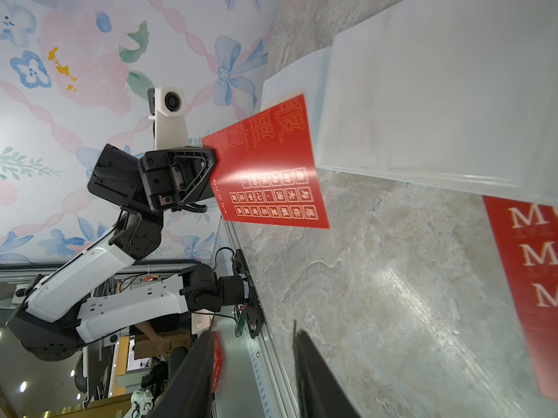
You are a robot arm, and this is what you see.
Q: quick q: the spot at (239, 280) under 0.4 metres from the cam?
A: no
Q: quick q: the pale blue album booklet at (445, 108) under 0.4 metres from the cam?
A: yes
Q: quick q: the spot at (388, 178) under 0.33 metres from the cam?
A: yes
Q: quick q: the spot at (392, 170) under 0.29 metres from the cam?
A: yes
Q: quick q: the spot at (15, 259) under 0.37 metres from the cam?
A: no
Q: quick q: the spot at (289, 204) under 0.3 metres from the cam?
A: yes
